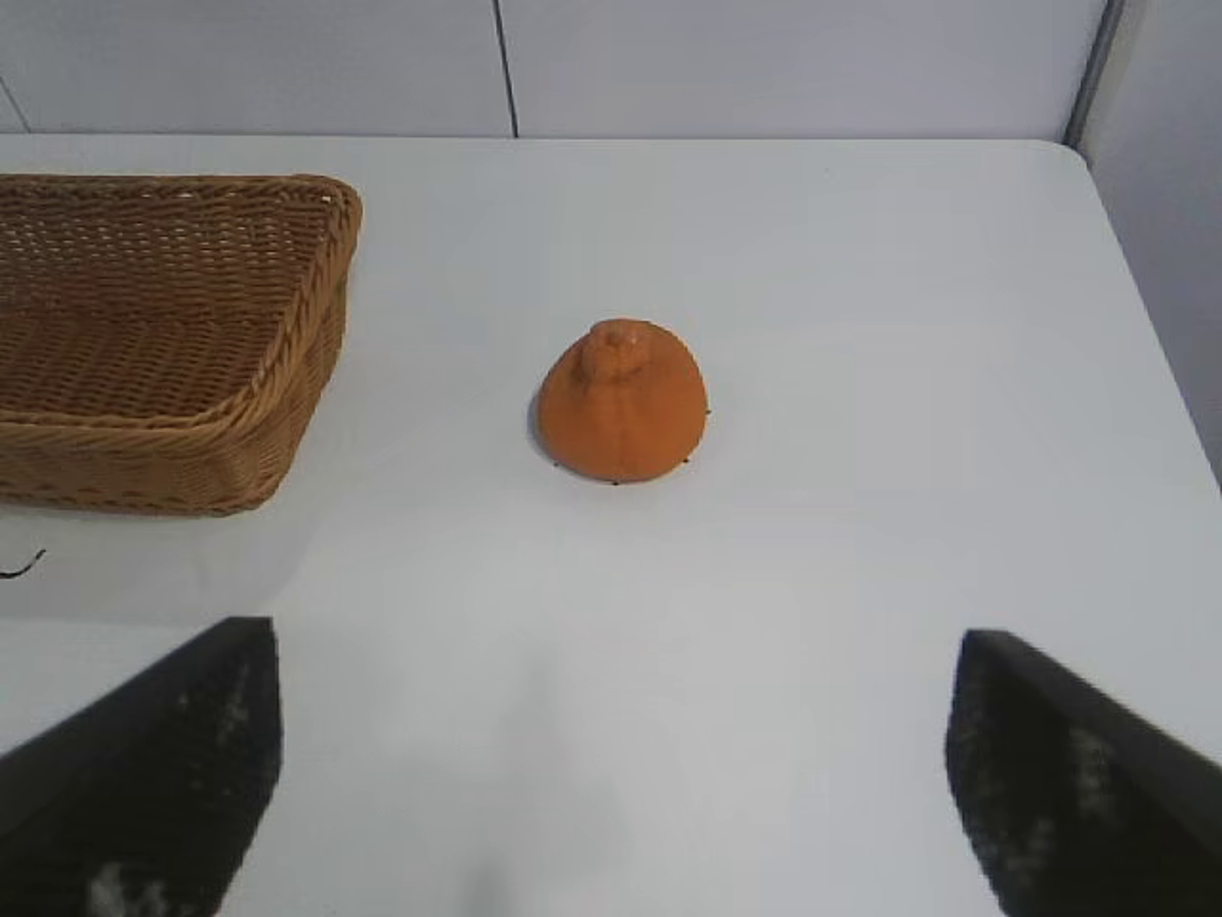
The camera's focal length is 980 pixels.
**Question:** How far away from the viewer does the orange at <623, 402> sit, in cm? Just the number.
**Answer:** 46.3

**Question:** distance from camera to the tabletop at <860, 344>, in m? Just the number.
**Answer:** 0.534

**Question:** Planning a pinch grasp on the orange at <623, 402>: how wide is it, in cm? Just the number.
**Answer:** 8.2

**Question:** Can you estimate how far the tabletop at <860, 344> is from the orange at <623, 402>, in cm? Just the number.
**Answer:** 15.1

